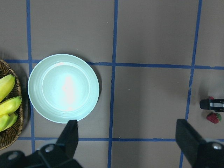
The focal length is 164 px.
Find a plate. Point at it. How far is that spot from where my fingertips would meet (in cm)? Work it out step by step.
Where the fingertips would meet: at (126, 123), depth ~ 15.9 cm
Plate: at (63, 88), depth ~ 47.2 cm
Forward = object depth - fingertip depth = 47.2 - 15.9 = 31.3 cm
Right of the fingertips ~ -16.0 cm
Down from the fingertips ~ -2.5 cm
Total distance = sqrt(forward**2 + right**2 + down**2) = sqrt(31.3**2 + (-16.0)**2 + (-2.5)**2) = 35.2 cm
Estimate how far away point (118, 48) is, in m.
0.468
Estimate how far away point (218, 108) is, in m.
0.432
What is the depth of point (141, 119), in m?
0.508
